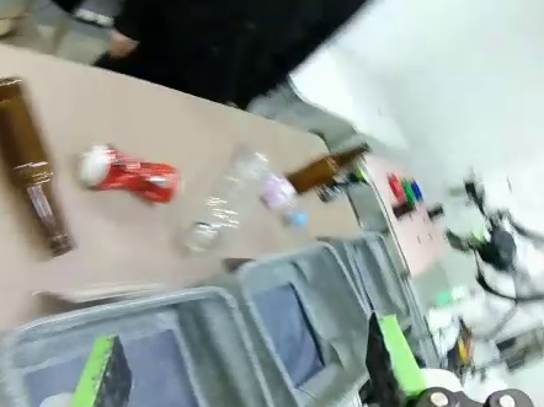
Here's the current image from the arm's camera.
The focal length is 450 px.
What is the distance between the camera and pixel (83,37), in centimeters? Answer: About 196 centimetres.
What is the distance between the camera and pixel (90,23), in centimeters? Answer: About 204 centimetres.
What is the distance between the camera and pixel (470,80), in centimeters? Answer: About 318 centimetres.
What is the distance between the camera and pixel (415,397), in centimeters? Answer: About 10 centimetres.
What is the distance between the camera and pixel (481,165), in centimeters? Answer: About 318 centimetres.
